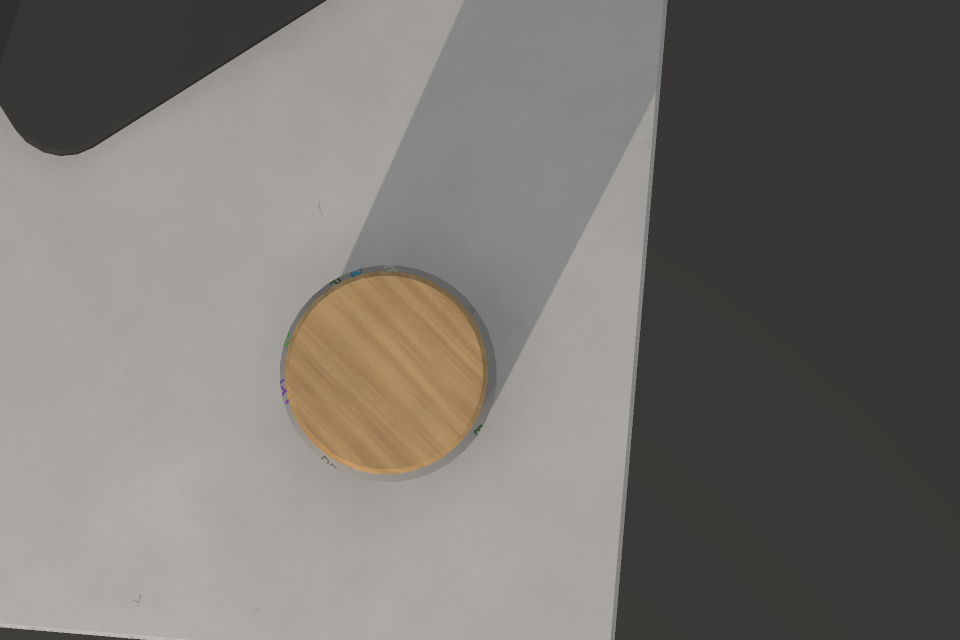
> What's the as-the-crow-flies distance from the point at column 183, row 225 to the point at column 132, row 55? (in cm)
The Euclidean distance from the point at column 183, row 225 to the point at column 132, row 55 measures 8.2 cm.
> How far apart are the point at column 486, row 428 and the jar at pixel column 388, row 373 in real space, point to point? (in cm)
In the real scene, the point at column 486, row 428 and the jar at pixel column 388, row 373 are separated by 16.0 cm, point to point.
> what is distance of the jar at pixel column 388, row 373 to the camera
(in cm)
From where the picture was taken, the jar at pixel column 388, row 373 is about 96.9 cm away.
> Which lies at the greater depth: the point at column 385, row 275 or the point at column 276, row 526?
From the camera's viewpoint, the farther of the point at column 385, row 275 and the point at column 276, row 526 is the point at column 276, row 526.
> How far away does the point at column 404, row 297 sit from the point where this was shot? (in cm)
The point at column 404, row 297 lies at roughly 97.0 cm from the camera.
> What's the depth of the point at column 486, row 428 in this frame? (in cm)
The scene depth at the point at column 486, row 428 is 112.0 cm.
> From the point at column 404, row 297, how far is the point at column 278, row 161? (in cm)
Measured point to point, the point at column 404, row 297 and the point at column 278, row 161 are 18.0 cm apart.
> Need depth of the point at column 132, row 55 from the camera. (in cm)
The z-distance from the camera to the point at column 132, row 55 is 111.8 cm.
